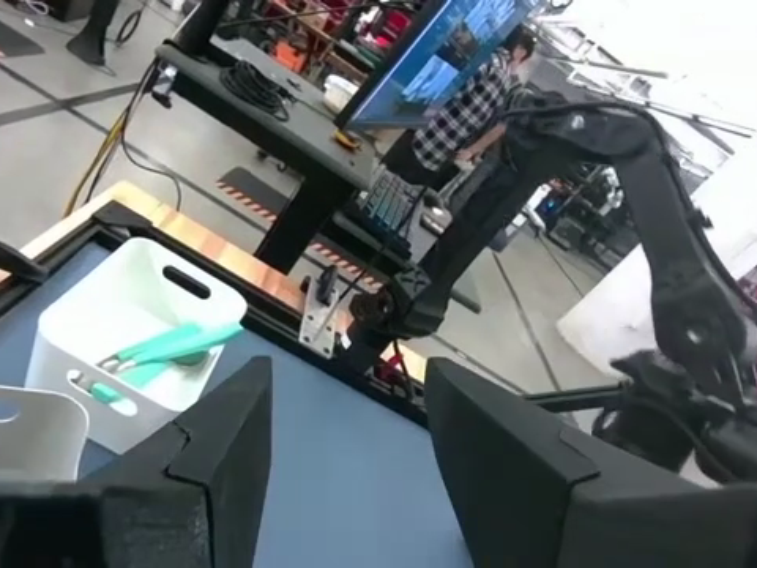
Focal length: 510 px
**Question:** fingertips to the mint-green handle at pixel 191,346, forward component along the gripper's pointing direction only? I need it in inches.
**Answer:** About 14 in.

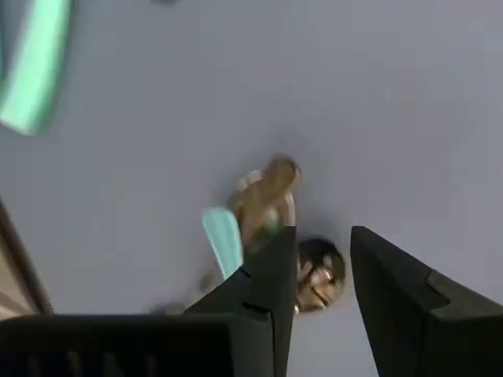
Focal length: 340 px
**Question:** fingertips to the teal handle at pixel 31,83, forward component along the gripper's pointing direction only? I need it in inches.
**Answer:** About 4 in.

